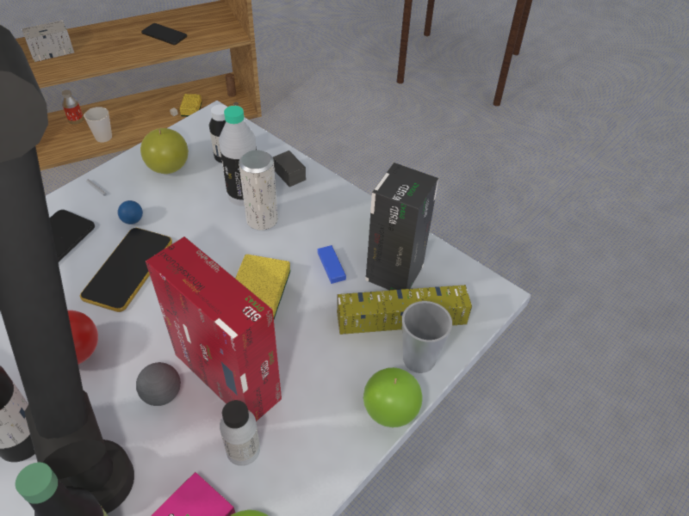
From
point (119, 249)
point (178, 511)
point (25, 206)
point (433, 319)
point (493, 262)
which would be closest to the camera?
point (25, 206)

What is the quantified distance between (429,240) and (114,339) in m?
0.513

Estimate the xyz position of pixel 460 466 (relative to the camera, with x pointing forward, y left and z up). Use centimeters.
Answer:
(148.4, -26.7, -48.1)

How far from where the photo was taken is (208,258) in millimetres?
761

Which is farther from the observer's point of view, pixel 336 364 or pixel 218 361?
pixel 336 364

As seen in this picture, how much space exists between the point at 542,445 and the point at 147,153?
110.0cm

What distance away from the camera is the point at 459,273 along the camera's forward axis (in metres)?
1.024

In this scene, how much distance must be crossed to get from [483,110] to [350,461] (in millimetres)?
1844

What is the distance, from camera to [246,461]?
0.800 m

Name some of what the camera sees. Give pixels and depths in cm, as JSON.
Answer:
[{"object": "ball", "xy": [158, 383], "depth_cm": 82.1}, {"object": "bottle", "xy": [239, 433], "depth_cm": 75.0}, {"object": "can", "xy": [258, 189], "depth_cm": 100.0}]

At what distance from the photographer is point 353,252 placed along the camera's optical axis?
1047 millimetres

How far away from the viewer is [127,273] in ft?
3.271

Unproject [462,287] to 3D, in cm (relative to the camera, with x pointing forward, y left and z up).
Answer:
(94.4, -17.4, -4.4)

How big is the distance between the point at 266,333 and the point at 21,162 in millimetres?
365

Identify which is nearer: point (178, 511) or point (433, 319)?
point (178, 511)

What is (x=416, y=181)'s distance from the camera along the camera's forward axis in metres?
0.881

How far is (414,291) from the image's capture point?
938mm

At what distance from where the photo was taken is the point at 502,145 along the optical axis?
2259mm
